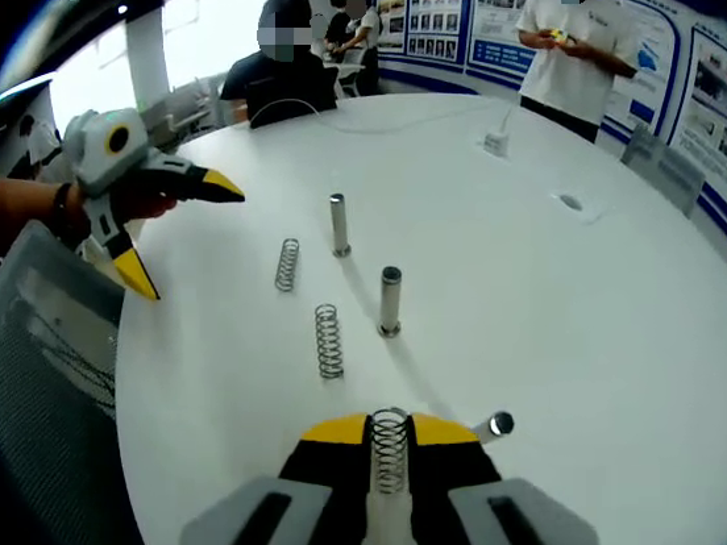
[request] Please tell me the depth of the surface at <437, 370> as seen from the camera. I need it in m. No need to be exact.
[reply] 0.17
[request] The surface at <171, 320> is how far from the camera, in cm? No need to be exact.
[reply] 21
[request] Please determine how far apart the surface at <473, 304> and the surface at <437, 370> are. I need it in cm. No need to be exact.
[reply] 7
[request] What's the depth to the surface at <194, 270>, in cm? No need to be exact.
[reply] 25
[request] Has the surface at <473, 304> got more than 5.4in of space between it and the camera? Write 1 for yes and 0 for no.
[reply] 1
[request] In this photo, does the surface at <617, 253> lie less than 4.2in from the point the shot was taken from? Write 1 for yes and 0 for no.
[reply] 0
